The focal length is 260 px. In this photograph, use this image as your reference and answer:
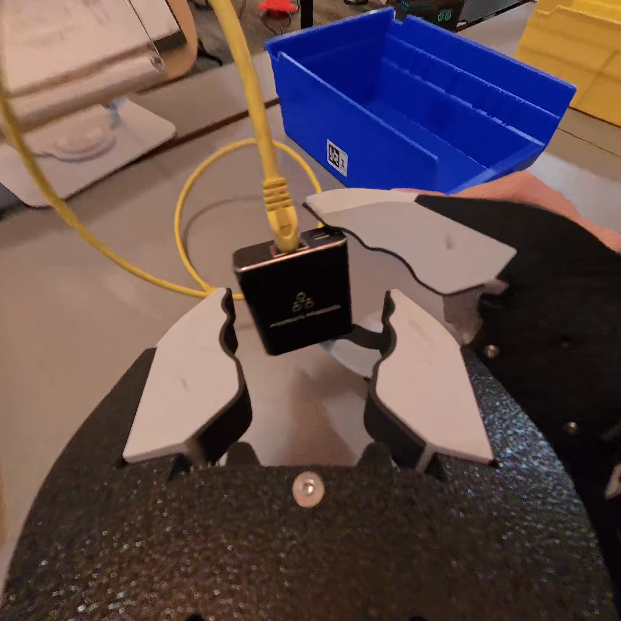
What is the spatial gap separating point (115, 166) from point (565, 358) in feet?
1.62

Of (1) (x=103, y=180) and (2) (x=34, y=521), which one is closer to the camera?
(2) (x=34, y=521)

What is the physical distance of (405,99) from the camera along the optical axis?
1.354ft

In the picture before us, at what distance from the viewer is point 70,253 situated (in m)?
0.29

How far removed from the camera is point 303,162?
341 mm

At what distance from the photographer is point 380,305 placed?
0.27 m

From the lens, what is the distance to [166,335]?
0.302 ft

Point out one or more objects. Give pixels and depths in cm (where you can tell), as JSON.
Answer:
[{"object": "blue bin", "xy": [353, 134], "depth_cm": 28.1}, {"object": "grey counter", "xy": [84, 319], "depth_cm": 25.7}, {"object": "yellow ethernet cord", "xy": [258, 111]}, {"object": "black switch", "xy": [295, 302], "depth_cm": 12.5}, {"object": "yellow bin", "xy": [571, 50], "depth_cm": 41.5}]

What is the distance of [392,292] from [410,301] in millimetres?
10

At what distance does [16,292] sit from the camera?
0.27 m

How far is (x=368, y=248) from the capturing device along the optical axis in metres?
0.12

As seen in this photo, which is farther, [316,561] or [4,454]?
[4,454]

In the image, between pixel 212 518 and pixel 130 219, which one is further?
pixel 130 219

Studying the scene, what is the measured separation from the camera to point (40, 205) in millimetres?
322

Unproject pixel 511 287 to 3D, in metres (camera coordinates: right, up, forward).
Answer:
(0.076, 0.009, 0.098)

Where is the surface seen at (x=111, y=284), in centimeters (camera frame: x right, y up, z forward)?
(-21.1, 2.7, 27.6)

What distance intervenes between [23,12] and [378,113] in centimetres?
42.8

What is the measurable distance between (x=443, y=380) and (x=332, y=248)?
68 millimetres
